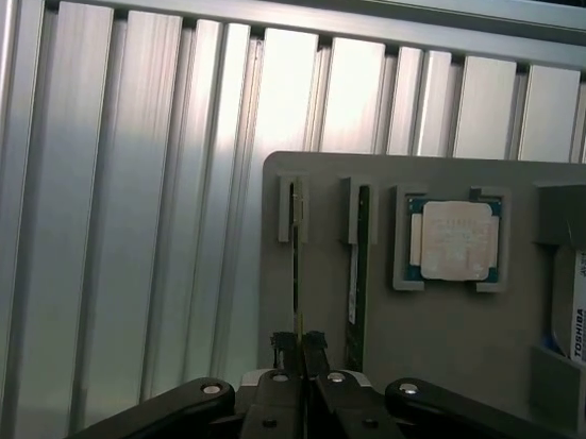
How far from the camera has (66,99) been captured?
9.32 inches

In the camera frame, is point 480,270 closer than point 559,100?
Yes

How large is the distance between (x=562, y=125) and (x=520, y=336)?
0.423 ft

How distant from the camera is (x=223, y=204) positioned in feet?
0.801

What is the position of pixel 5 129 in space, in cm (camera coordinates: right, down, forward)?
(-16.8, -5.3, 23.5)

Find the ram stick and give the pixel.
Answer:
[298,274]

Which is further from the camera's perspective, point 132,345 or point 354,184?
point 132,345

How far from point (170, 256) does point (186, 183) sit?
0.144 ft

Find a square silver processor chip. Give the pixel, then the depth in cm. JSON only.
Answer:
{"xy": [453, 240], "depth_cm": 23.2}

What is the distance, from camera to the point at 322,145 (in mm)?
247

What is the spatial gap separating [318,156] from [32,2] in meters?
0.189

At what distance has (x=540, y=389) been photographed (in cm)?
24.1

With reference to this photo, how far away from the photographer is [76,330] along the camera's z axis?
240mm

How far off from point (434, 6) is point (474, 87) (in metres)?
0.054

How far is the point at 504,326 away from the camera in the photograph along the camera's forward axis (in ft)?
0.817

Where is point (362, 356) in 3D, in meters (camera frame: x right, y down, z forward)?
(0.036, 0.071, 0.219)

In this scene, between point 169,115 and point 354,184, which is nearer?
point 354,184

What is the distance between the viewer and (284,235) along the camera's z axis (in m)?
0.221

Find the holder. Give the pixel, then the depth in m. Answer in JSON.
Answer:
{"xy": [436, 327], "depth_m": 0.246}

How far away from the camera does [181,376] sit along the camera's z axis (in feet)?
0.802
